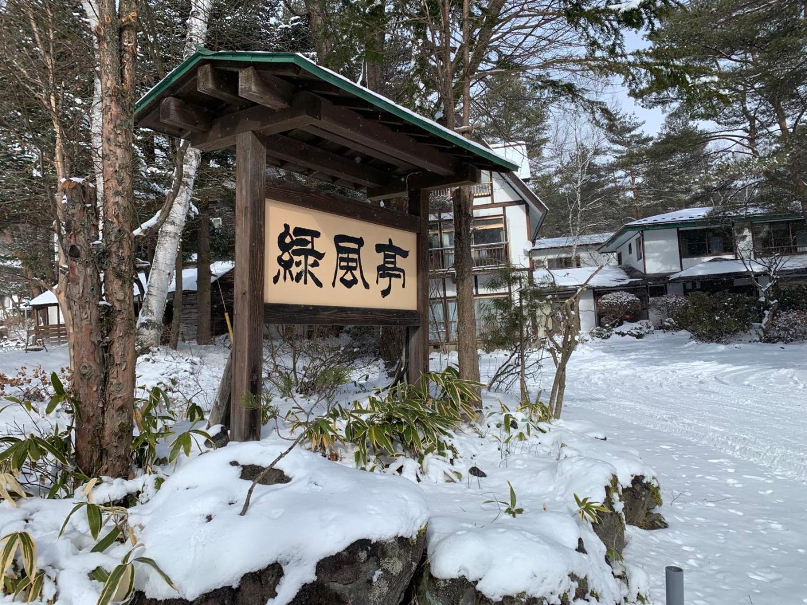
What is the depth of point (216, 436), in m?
3.811
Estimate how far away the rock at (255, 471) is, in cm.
270.7
